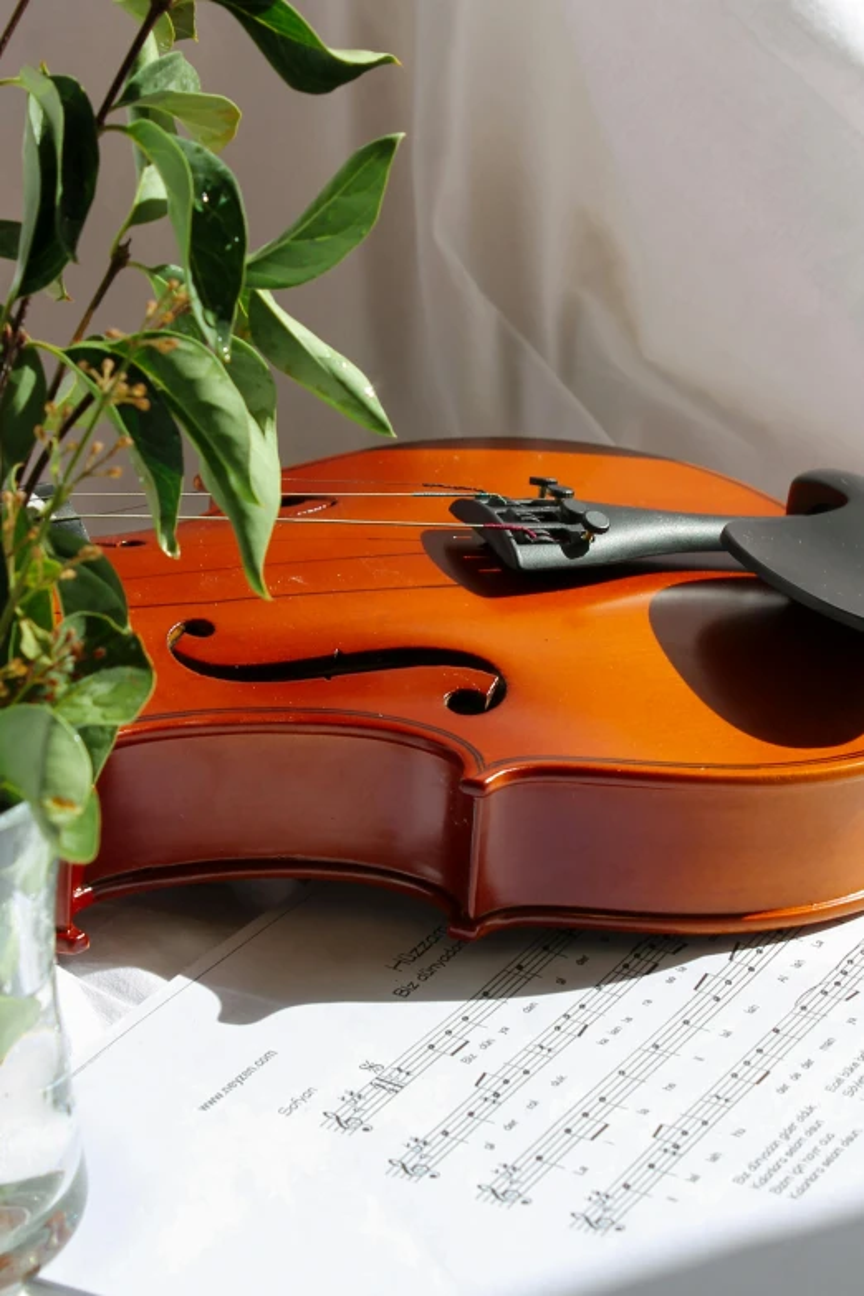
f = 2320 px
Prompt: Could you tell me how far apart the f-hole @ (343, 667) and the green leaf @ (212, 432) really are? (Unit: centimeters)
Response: 15.4

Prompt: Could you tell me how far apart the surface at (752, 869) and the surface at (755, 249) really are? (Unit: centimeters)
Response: 24.2

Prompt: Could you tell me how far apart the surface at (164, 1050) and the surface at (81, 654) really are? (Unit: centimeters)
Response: 13.6

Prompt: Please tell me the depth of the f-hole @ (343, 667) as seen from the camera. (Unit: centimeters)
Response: 53.6

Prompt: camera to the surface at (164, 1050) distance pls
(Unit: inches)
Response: 19.6

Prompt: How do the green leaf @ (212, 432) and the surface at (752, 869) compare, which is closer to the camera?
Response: green leaf @ (212, 432)

